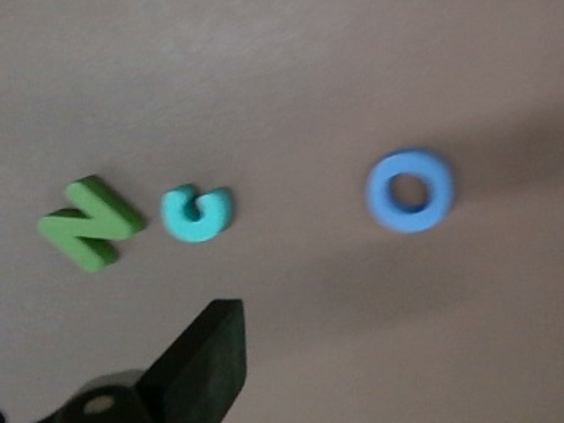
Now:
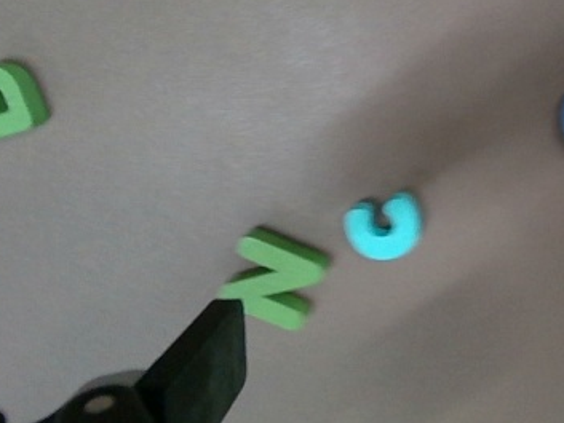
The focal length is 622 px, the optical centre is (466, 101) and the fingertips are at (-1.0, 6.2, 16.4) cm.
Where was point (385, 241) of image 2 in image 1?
[192, 226]
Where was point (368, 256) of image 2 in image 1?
[173, 233]
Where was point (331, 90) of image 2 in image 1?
[189, 86]
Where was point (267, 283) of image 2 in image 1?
[82, 227]
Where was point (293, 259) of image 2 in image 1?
[109, 213]
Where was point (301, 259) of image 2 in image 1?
[116, 216]
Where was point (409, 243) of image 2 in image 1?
[212, 234]
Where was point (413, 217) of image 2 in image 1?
[221, 214]
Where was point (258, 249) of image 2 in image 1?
[83, 195]
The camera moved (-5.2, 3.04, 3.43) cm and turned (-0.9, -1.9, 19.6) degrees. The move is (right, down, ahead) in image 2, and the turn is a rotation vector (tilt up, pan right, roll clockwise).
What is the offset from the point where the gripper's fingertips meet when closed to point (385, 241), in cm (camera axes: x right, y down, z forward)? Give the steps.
Match in image 1: (192, 226)
Lens distortion: small
With the camera's turn undone = (192, 226) rotated by (0.9, 1.9, -19.6) degrees = (272, 294)
Shift in x = 272 − 385 = -113 px
Pixels from centre = 272 − 466 = -194 px
Depth = (focal length × move right − pixels from centre × move ahead) ÷ shift = (622 × (-5.2) − (-194) × 3.43) ÷ (-113) = (-3234.4 − (-665.42)) ÷ (-113) = -2568.98 ÷ (-113) = 22.7 cm
Right of the camera = (x − centre x) × depth ÷ focal length = (385 − 466) × 22.7 ÷ 622 = -3.0 cm
Down from the camera = (y − centre y) × depth ÷ focal length = (241 − 101) × 22.7 ÷ 622 = 5.1 cm
Offset = (right, down, depth) − fingertips = (-3.0, 5.1, 22.7) − (-1.0, 6.2, 16.4) = (-2.0, -1.1, 6.3) cm
Is that point where the fingertips would close? no
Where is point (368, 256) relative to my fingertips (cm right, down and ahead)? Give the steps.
Match in image 1: (173, 233)
Lens distortion: small
With the camera's turn undone = (173, 233) rotated by (0.9, 1.9, -19.6) degrees = (257, 307)
Shift in x = 257 − 368 = -111 px
Pixels from centre = 257 − 466 = -209 px
Depth = (focal length × move right − pixels from centre × move ahead) ÷ shift = (622 × (-5.2) − (-209) × 3.43) ÷ (-111) = (-3234.4 − (-716.87)) ÷ (-111) = -2517.53 ÷ (-111) = 22.7 cm
Right of the camera = (x − centre x) × depth ÷ focal length = (368 − 466) × 22.7 ÷ 622 = -3.6 cm
Down from the camera = (y − centre y) × depth ÷ focal length = (256 − 101) × 22.7 ÷ 622 = 5.7 cm
Offset = (right, down, depth) − fingertips = (-3.6, 5.7, 22.7) − (-1.0, 6.2, 16.4) = (-2.6, -0.5, 6.3) cm
Is that point where the fingertips would close? no
